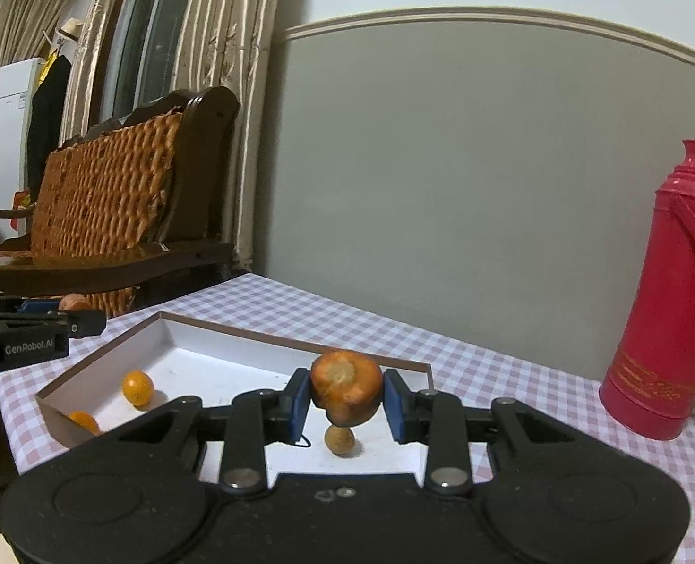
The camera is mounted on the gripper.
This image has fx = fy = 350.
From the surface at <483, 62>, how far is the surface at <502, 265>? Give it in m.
0.329 m

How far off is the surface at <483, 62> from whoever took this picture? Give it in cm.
44.6 cm

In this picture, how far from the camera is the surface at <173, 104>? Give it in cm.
67.3 cm

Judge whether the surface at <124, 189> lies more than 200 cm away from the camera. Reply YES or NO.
NO

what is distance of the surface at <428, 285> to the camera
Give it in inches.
22.6 in

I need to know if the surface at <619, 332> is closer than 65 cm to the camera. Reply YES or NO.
YES

